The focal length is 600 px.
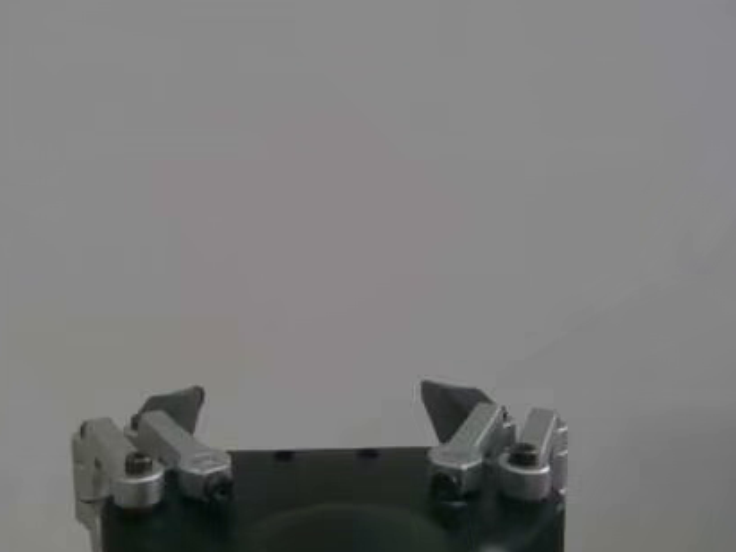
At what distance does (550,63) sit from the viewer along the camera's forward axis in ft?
1.414

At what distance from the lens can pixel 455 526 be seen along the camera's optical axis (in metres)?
0.142

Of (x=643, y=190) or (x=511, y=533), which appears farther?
(x=643, y=190)

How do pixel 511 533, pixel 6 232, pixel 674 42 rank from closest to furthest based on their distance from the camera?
pixel 511 533
pixel 6 232
pixel 674 42

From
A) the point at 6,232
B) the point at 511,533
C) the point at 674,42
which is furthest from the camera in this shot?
the point at 674,42

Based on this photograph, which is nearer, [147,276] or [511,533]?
[511,533]

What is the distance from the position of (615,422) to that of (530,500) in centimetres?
34.1

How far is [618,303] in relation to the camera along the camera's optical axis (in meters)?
0.464

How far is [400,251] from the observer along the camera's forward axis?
0.439 metres

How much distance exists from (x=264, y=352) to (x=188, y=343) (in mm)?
54

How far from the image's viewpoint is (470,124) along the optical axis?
430mm

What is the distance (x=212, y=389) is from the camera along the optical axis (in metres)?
0.416

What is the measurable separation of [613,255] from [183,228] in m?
0.318

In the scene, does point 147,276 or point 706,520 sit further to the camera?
point 706,520

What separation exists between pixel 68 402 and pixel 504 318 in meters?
0.320

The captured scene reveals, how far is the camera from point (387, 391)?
434 mm

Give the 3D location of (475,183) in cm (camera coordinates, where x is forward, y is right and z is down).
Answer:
(43.9, 7.6, -6.7)

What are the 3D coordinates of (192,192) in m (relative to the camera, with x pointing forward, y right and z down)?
(0.414, -0.126, -0.060)

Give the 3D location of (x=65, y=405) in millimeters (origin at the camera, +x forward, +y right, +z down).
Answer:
(401, -215, 92)

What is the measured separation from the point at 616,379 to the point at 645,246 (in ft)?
0.331

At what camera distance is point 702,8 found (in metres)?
0.444

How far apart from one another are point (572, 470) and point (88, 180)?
0.406 metres

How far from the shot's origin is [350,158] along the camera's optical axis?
425 millimetres
